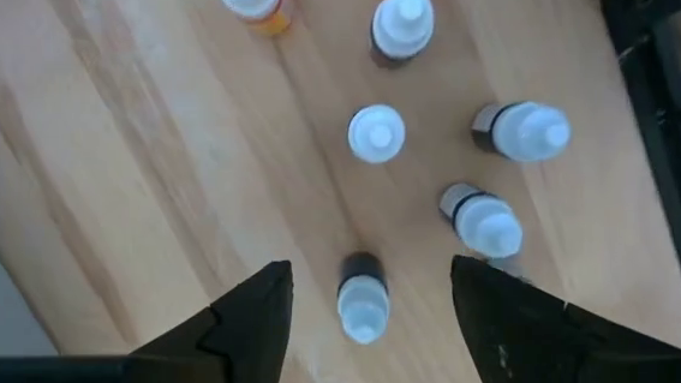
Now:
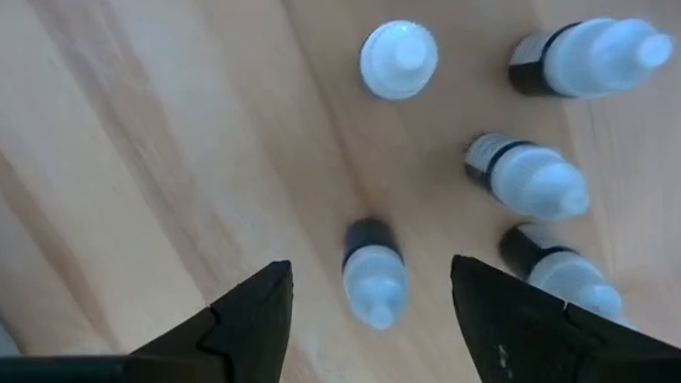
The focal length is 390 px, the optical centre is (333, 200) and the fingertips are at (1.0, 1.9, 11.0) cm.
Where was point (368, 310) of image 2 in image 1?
[356, 328]
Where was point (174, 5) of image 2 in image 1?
[205, 83]
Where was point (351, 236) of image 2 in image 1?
[346, 266]
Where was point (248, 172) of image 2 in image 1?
[260, 213]
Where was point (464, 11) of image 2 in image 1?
[434, 88]
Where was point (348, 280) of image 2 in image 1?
[342, 304]
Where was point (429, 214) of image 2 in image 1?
[411, 249]
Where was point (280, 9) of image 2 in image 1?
[288, 87]
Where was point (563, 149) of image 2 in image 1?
[511, 200]
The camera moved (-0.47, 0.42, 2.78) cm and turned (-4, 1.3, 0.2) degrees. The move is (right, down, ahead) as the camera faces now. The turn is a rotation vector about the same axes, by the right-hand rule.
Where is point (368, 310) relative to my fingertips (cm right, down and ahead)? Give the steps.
Match in image 1: (356, 328)
Lens distortion: small
With the camera's turn undone = (356, 328) rotated by (4, -1.3, -0.2) degrees = (347, 298)
Parallax in x = 347 − 368 = -21 px
Pixels from centre = 347 − 333 = 14 px
Depth = (focal length × move right − pixels from centre × move ahead) ÷ parallax = (390 × (-0.47) − 14 × 2.78) ÷ (-21) = (-183.3 − 38.92) ÷ (-21) = -222.22 ÷ (-21) = 10.6 cm
Right of the camera = (x − centre x) × depth ÷ focal length = (368 − 333) × 10.6 ÷ 390 = 1.0 cm
Down from the camera = (y − centre y) × depth ÷ focal length = (310 − 200) × 10.6 ÷ 390 = 3.0 cm
From the fingertips = (right, down, depth) − fingertips = (1.0, 3.0, 10.6) − (1.0, 1.9, 11.0) = (0.0, 1.1, -0.4) cm
Is that point where the fingertips would close? yes
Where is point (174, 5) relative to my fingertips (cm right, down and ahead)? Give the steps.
Match in image 1: (205, 83)
Lens distortion: small
With the camera's turn undone = (205, 83) rotated by (4, -1.3, -0.2) degrees = (191, 52)
Parallax in y = 52 − 5 = 47 px
Pixels from centre = 52 − 200 = -148 px
Depth = (focal length × move down − pixels from centre × move ahead) ÷ parallax = (390 × 0.42 − (-148) × 2.78) ÷ 47 = (163.8 − (-411.44)) ÷ 47 = 575.24 ÷ 47 = 12.2 cm
Right of the camera = (x − centre x) × depth ÷ focal length = (174 − 333) × 12.2 ÷ 390 = -5.0 cm
Down from the camera = (y − centre y) × depth ÷ focal length = (5 − 200) × 12.2 ÷ 390 = -6.1 cm
From the fingertips = (right, down, depth) − fingertips = (-5.0, -6.1, 12.2) − (1.0, 1.9, 11.0) = (-6.0, -8.0, 1.2) cm
Is that point where the fingertips would close? no
